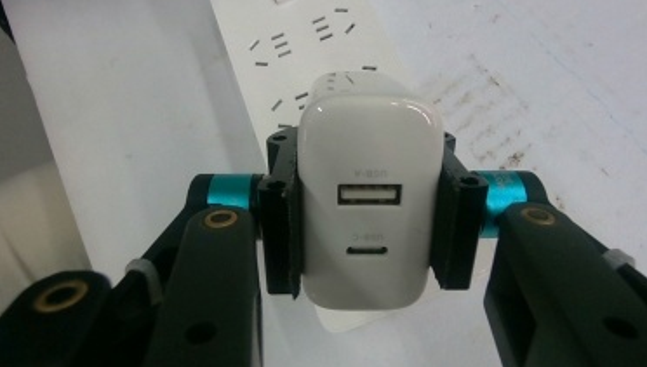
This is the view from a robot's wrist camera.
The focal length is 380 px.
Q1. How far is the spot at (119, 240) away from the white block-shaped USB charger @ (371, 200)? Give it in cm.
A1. approximately 19.0 cm

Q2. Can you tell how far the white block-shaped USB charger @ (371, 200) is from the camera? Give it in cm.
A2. approximately 9.4 cm

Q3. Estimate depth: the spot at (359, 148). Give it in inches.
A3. approximately 3.5 in

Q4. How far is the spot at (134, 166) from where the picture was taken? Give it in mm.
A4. approximately 239 mm

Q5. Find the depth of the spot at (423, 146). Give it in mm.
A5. approximately 90 mm

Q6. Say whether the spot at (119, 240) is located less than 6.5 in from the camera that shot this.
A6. no

